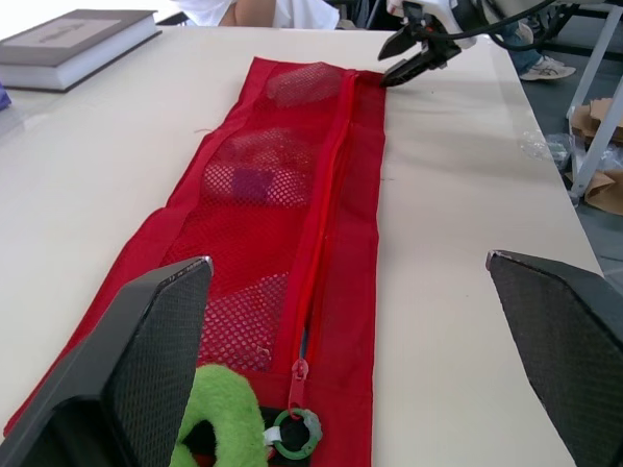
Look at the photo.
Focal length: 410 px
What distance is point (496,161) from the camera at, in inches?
The camera is 14.6 in from point (496,161).
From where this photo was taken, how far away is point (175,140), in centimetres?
Roughly 41.3 cm from the viewpoint.
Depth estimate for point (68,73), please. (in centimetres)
Estimated at 53.4 cm.
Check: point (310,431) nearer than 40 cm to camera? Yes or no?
Yes.
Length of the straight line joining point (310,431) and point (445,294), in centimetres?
My estimate is 12.5 cm.
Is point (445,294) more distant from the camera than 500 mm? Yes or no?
No.
